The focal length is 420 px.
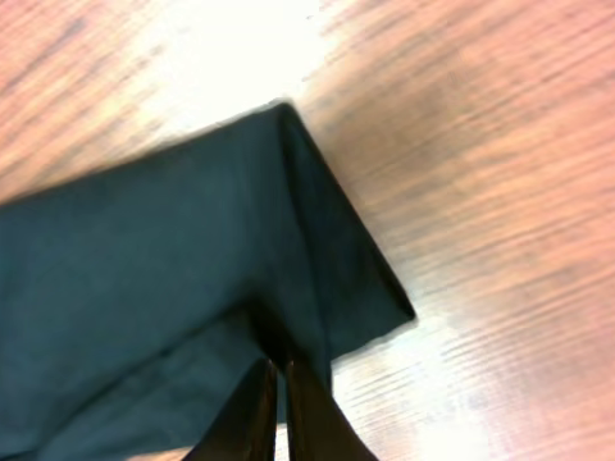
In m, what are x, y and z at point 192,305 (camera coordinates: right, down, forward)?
(-0.055, 0.036, 0.197)

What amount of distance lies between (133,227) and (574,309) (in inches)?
8.09

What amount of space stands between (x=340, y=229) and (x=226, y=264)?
5.4cm

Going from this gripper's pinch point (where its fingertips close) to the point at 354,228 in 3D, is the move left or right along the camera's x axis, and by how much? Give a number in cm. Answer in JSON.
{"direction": "right", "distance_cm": 2.7}

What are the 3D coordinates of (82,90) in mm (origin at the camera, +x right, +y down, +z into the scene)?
(-95, -59, 168)

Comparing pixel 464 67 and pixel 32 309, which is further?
pixel 32 309

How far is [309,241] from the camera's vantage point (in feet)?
0.610

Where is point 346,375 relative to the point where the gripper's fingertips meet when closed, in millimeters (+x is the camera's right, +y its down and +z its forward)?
(26, 39, 116)

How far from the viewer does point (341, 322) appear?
7.82 inches

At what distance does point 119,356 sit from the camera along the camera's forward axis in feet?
0.677

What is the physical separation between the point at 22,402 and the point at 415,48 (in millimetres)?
263

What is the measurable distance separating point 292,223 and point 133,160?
2.96 inches

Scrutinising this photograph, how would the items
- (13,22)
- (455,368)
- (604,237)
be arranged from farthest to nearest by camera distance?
(455,368), (604,237), (13,22)

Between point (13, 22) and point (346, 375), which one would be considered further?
point (346, 375)

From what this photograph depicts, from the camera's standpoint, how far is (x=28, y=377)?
0.690 ft

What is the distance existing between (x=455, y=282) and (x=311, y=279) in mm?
66

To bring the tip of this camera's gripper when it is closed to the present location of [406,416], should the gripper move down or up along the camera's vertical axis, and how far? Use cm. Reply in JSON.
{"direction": "down", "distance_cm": 6.2}

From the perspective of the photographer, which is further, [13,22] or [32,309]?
[32,309]

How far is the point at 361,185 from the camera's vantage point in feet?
0.592

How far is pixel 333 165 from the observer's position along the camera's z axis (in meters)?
0.178

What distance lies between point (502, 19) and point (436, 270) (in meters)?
0.104

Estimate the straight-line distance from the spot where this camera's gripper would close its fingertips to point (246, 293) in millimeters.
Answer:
102

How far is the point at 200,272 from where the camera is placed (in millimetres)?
192

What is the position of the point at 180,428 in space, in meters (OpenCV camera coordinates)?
(-0.068, 0.105, 0.216)

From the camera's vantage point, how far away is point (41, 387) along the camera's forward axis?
21.2cm

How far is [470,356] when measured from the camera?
0.206 m

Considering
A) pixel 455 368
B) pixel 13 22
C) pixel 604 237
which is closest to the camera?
pixel 13 22
